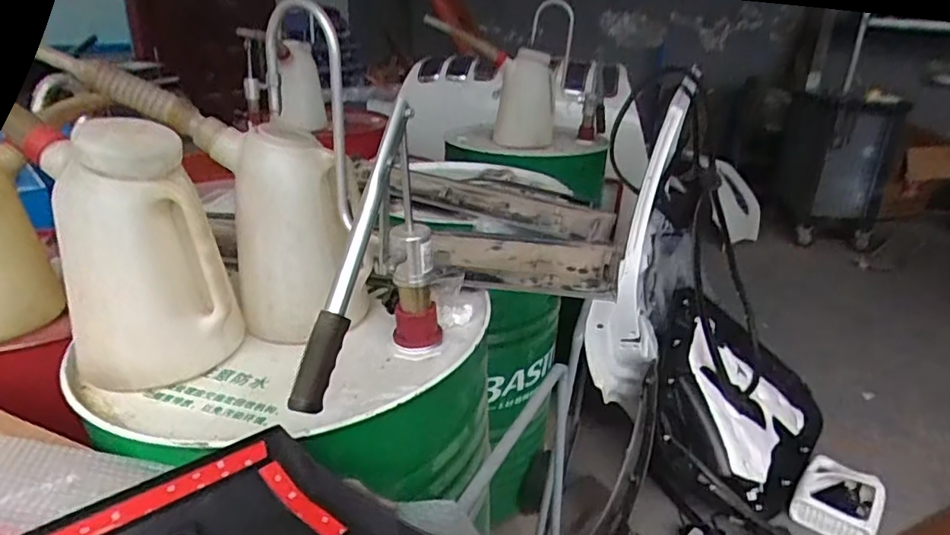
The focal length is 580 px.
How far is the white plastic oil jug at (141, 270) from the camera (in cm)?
71.1
